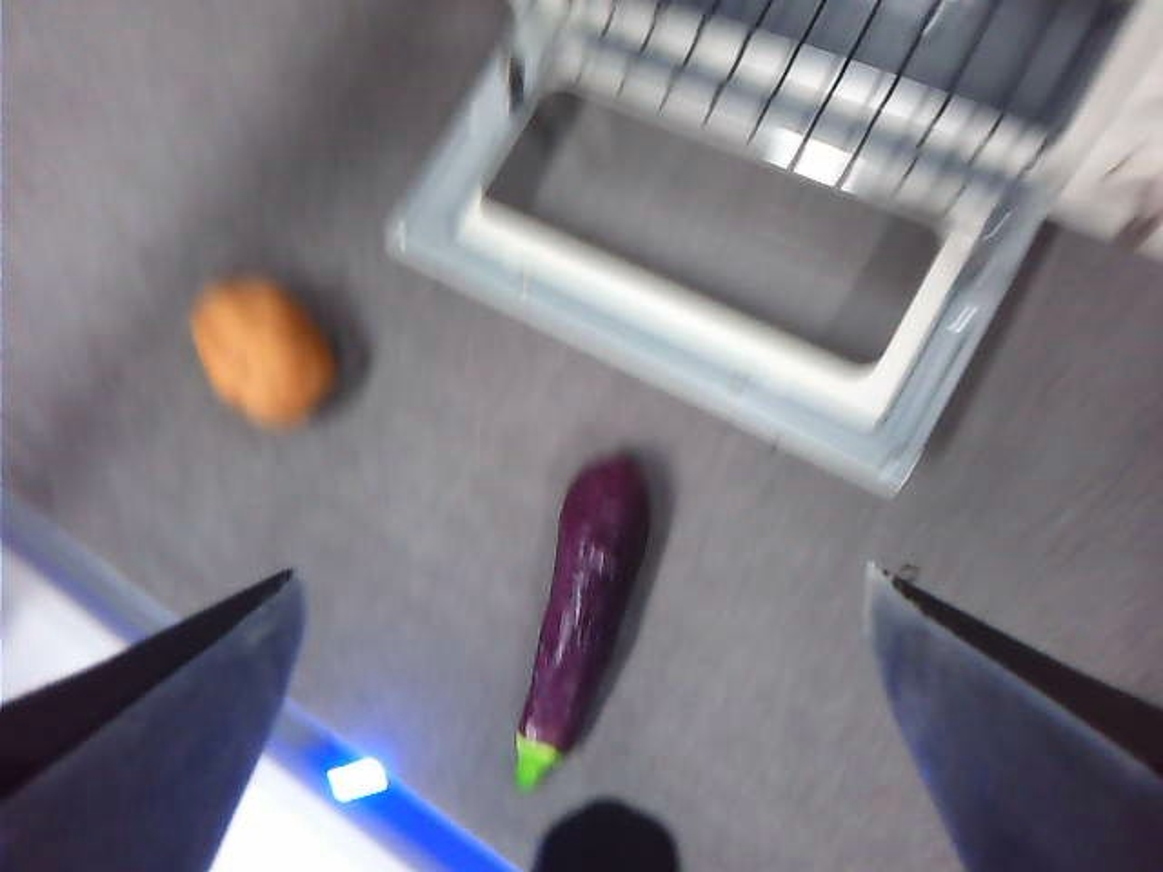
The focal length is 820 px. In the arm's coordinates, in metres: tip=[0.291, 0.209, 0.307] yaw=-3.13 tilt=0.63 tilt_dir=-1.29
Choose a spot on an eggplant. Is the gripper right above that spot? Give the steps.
Eggplant: pixel (582, 616)
Where the gripper would land: (701, 616)
Error right in the picture ≈ -0.055 m
Error up in the picture ≈ 0.000 m
Picture right, in the arm's axes = (cos(yaw), sin(yaw)) = (cos(-3.13), sin(-3.13)) = (-1.000, -0.012)
Picture up, in the arm's axes = (-sin(yaw), cos(yaw)) = (0.012, -1.000)
Move = error right × picture right + error up × picture up = -0.055 × (-1.000, -0.012) + 0.000 × (0.012, -1.000) = (0.055, 0.001) m
New position = tip + move = (0.291, 0.209) + (0.055, 0.001) = (0.346, 0.210) m
Distance to move = √(0.055² + 0.001²) = 0.055 m
Lined up (within 0.02 m)? 0.055 ≥ 0.02, so no
